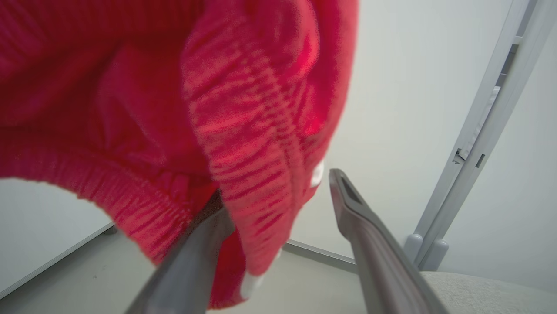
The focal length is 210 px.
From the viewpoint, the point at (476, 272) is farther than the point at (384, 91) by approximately 80 millimeters.
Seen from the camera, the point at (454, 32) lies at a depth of 434 millimeters.
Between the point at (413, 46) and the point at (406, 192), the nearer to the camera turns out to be the point at (413, 46).
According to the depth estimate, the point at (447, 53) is 450 millimeters from the camera.
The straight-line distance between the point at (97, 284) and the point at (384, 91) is 942 millimeters.
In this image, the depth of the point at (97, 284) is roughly 589 millimeters.
